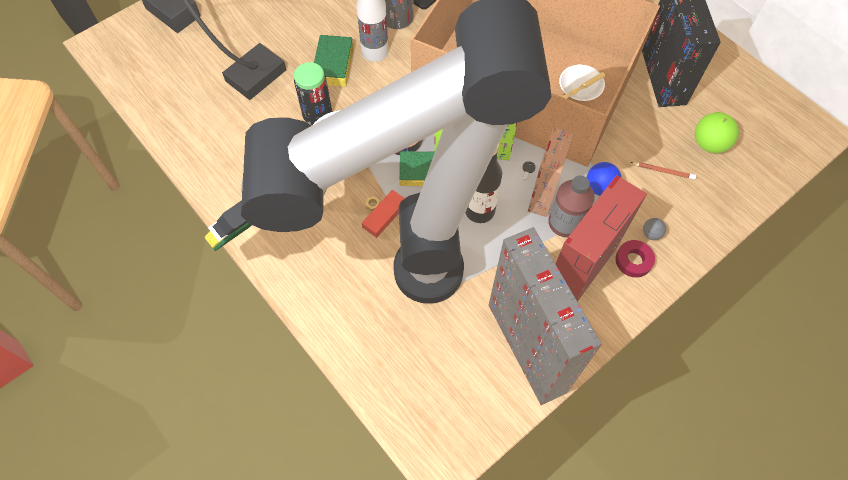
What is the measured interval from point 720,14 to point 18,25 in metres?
2.37

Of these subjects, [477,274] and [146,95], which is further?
[146,95]

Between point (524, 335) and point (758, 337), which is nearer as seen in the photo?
point (524, 335)

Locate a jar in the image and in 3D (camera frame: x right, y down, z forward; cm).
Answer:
(312,91), at (-21.6, -28.8, 138.9)

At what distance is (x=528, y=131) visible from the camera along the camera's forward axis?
56.77 inches

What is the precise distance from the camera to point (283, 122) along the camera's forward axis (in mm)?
871

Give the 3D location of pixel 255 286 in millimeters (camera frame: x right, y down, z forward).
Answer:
(-313, 86, 1333)

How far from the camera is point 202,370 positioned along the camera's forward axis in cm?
188.4

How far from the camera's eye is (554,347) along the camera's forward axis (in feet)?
3.40

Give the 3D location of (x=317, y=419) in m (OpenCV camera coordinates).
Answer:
(-0.272, 0.458, 1.828)

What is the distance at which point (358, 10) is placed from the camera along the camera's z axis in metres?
1.45

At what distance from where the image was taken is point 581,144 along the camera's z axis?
4.583 ft

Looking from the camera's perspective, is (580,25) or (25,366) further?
(25,366)

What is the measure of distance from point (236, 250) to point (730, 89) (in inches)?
42.69

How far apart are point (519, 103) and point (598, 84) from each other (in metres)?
0.79

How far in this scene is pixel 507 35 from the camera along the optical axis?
2.546ft

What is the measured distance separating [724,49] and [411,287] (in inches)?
35.56

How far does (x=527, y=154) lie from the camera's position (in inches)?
57.54
